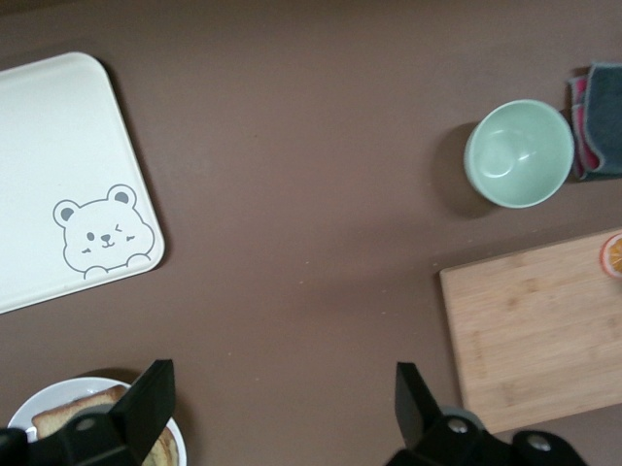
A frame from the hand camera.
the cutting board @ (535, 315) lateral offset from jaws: Right by 30.4 centimetres.
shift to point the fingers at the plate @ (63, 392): Left by 29.6 centimetres / down by 17.0 centimetres.
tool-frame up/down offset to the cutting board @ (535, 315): Down by 8.3 centimetres.
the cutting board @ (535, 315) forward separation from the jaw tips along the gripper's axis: 31.5 centimetres.
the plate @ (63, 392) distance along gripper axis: 28.2 centimetres.
